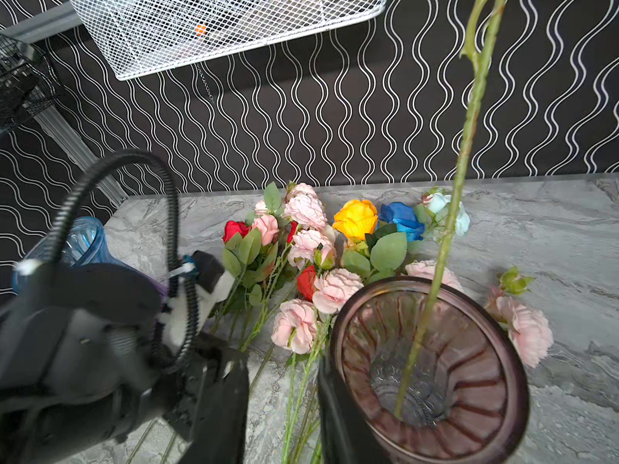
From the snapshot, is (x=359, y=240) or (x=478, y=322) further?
(x=359, y=240)

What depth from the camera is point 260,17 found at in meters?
0.292

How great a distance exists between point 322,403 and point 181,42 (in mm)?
407

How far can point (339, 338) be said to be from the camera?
16.7 cm

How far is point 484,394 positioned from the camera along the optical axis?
0.502 feet

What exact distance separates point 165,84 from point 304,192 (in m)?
0.363

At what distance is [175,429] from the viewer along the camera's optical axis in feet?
0.721

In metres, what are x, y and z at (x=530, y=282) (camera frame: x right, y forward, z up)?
(0.297, 0.388, -0.064)

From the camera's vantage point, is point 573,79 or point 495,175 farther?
point 495,175

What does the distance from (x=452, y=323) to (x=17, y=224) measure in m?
0.834

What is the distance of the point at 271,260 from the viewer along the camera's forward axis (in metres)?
0.435

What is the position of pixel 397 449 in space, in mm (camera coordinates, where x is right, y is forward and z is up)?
(41, 133, -98)

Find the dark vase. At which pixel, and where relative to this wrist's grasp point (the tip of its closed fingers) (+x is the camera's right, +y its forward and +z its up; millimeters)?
[488,373], offset (109, 61, -25)

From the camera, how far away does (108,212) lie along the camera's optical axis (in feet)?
2.410

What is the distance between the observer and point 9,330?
0.117 meters

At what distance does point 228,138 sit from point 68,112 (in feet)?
1.385

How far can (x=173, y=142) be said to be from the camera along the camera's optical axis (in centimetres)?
60.5

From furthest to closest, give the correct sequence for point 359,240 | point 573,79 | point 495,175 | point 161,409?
1. point 495,175
2. point 573,79
3. point 359,240
4. point 161,409
